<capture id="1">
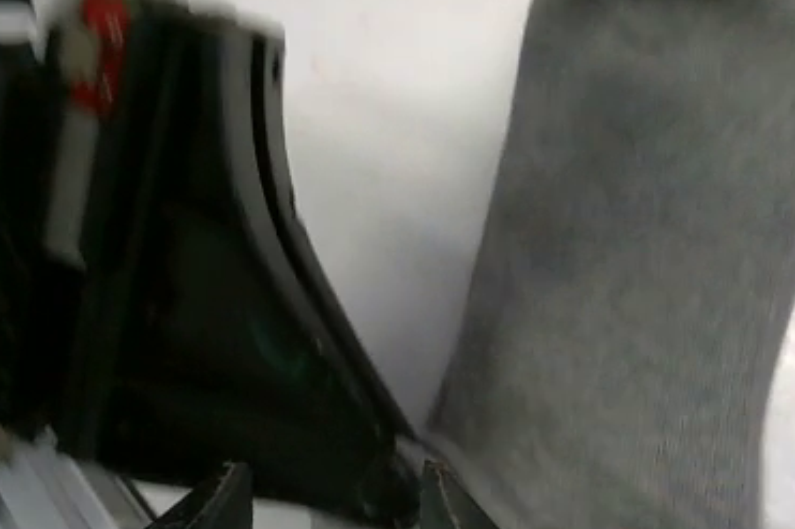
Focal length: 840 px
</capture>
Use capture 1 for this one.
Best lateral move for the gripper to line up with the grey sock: right.
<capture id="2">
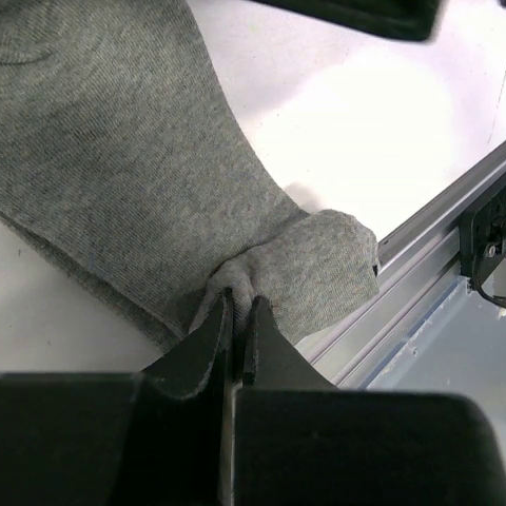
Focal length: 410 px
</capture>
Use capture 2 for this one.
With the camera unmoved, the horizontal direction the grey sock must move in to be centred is right.
